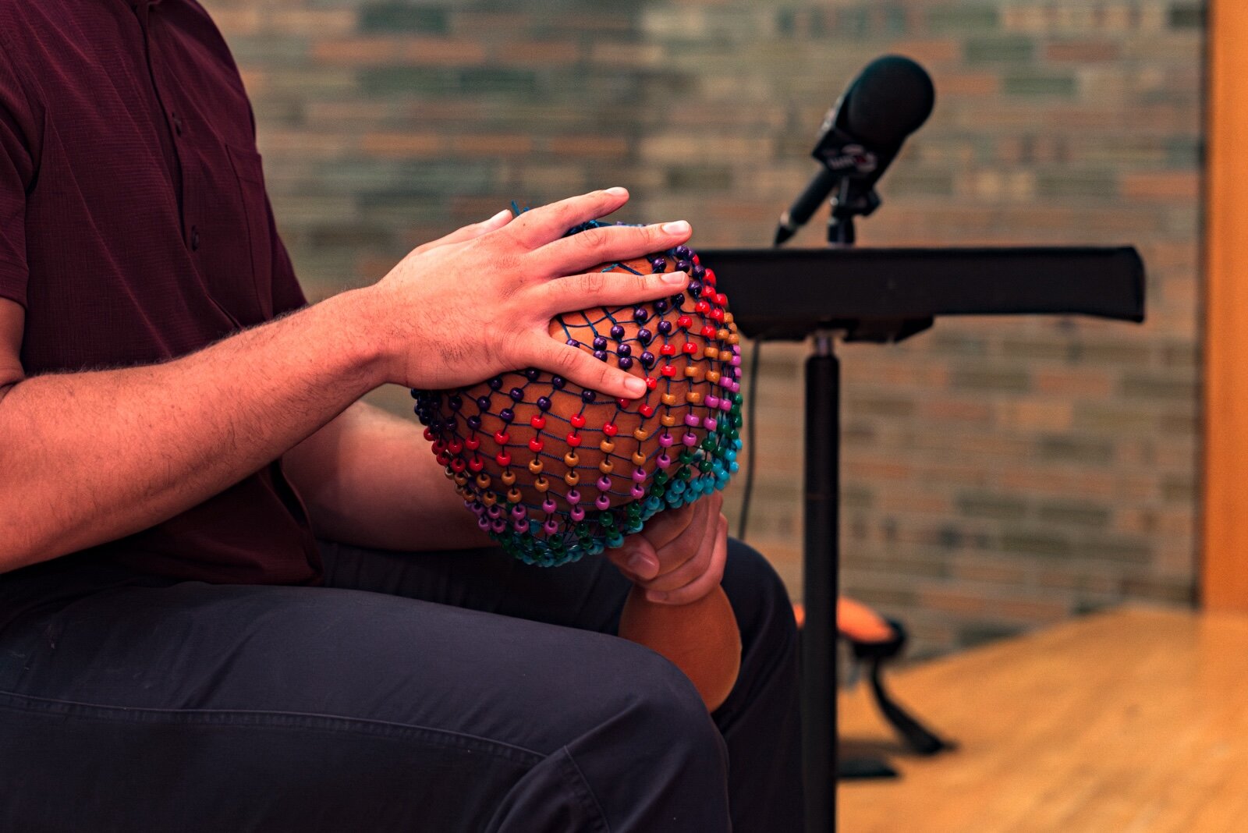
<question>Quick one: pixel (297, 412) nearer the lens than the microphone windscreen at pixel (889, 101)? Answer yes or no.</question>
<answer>Yes</answer>
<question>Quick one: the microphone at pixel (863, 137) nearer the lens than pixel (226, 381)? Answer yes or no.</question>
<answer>No</answer>
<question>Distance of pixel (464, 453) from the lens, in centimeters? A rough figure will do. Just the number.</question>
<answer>115</answer>
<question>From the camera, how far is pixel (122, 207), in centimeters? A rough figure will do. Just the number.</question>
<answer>117</answer>
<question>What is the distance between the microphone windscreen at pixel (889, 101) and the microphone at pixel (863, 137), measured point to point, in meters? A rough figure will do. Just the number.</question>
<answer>0.03</answer>
